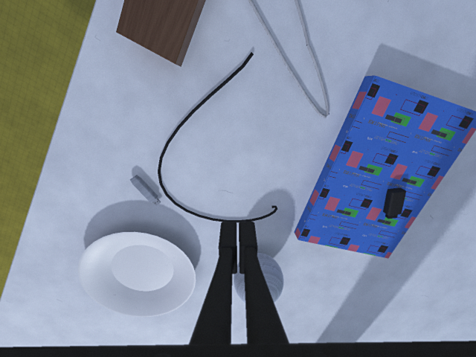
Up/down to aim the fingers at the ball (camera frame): down
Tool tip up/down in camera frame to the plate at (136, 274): down
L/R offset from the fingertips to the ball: right: 4.0 cm
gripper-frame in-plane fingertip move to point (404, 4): right: 16.2 cm and up: 13.6 cm
